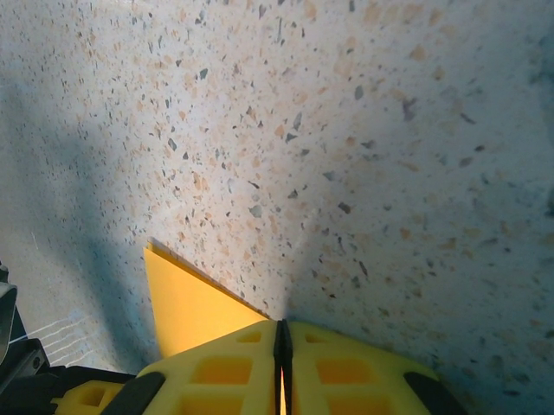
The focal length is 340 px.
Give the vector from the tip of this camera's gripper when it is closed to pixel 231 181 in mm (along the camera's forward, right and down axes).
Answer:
(1, -14, -43)

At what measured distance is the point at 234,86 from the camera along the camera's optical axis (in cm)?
8.4

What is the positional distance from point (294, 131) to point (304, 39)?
0.018 metres

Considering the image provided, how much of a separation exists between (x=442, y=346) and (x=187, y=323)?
0.101 m

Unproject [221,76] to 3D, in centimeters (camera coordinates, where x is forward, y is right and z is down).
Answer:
(8.6, -1.4, -3.4)

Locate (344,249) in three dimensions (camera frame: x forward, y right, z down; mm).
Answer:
(74, 14, 8)

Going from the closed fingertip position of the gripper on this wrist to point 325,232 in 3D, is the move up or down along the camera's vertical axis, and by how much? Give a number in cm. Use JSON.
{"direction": "up", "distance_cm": 3.0}

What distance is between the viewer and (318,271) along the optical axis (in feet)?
0.264

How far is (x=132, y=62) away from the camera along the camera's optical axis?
0.370 feet

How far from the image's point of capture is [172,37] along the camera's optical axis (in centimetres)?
9.5

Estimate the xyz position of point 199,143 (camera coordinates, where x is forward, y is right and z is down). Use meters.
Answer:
(0.099, -0.023, -0.020)

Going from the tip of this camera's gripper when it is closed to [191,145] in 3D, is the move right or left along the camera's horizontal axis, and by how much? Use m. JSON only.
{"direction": "left", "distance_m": 0.027}

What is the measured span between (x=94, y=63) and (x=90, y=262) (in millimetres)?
124

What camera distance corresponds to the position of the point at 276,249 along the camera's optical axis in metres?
0.089

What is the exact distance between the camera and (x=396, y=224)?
0.210 feet

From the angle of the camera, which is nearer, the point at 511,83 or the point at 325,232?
the point at 511,83

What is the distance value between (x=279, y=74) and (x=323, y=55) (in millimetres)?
12

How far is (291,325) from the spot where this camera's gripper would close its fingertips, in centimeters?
1.1

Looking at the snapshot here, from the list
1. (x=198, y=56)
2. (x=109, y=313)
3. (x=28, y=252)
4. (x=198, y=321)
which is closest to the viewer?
(x=198, y=56)

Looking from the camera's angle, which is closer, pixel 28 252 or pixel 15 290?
pixel 15 290

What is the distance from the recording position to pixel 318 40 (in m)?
0.065

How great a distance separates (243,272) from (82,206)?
13.4 centimetres

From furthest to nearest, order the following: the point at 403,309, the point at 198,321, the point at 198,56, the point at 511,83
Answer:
1. the point at 198,321
2. the point at 198,56
3. the point at 403,309
4. the point at 511,83

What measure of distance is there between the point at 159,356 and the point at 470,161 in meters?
0.166

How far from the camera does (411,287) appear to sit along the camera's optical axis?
0.065 m

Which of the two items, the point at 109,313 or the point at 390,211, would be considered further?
the point at 109,313

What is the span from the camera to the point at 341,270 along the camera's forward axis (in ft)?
0.249
